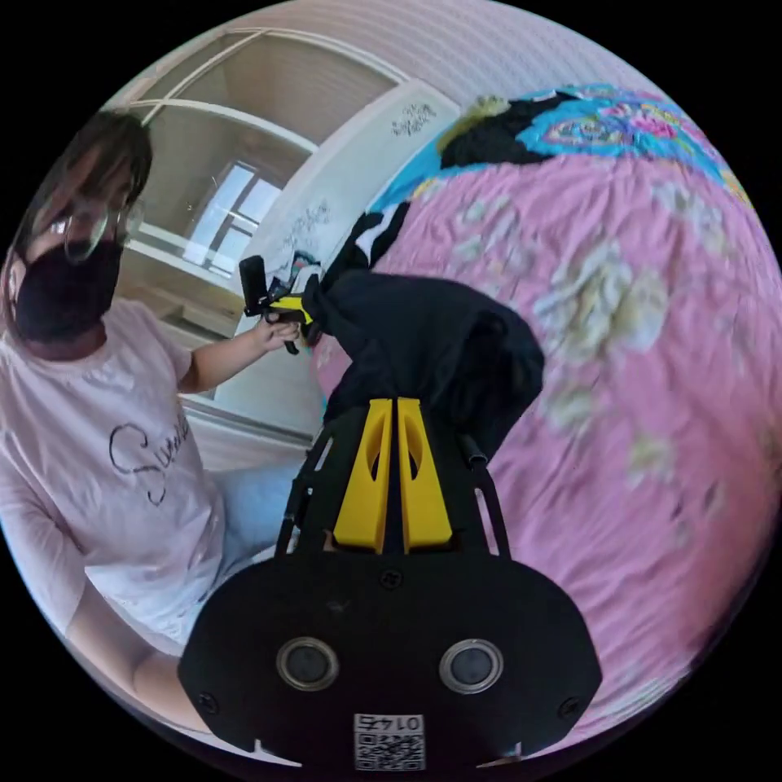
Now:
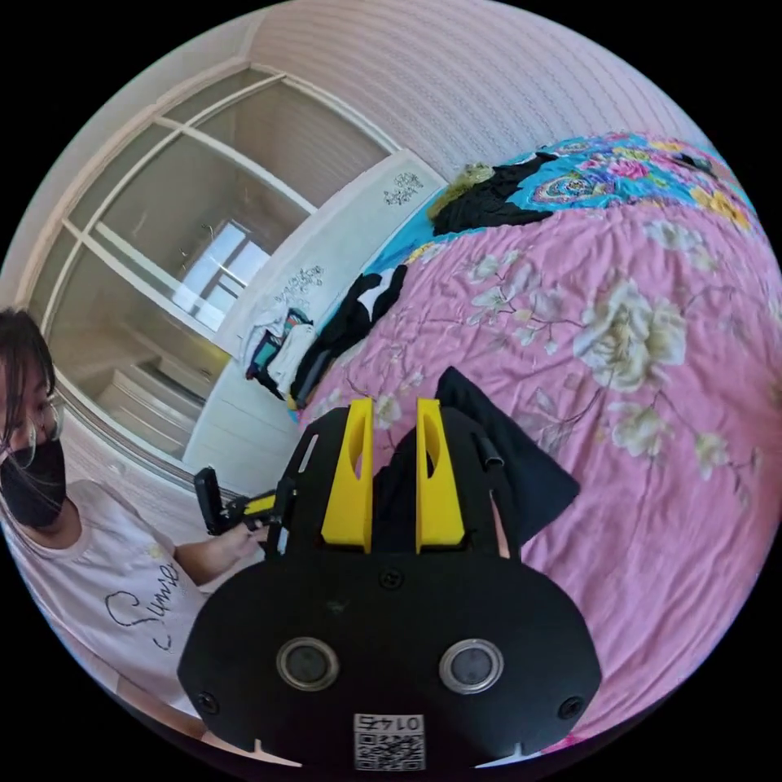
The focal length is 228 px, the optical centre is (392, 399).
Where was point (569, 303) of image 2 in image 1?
[542, 258]
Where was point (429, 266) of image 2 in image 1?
[427, 205]
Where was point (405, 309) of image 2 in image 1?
[399, 251]
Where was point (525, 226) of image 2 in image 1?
[524, 167]
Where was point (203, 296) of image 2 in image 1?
[214, 245]
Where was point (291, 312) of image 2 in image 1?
[297, 255]
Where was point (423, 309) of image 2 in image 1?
[412, 253]
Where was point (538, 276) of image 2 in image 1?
[520, 226]
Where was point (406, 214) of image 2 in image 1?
[417, 144]
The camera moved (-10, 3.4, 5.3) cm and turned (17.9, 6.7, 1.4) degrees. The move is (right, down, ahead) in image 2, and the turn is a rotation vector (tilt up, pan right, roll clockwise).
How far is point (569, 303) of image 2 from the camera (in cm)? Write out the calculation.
Same point in image 1: (542, 258)
Lens distortion: too large to triangulate
Depth by eye ≈ 28.4 cm
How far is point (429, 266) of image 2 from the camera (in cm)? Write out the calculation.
Same point in image 1: (427, 205)
Lens distortion: too large to triangulate
Depth by eye ≈ 68.8 cm
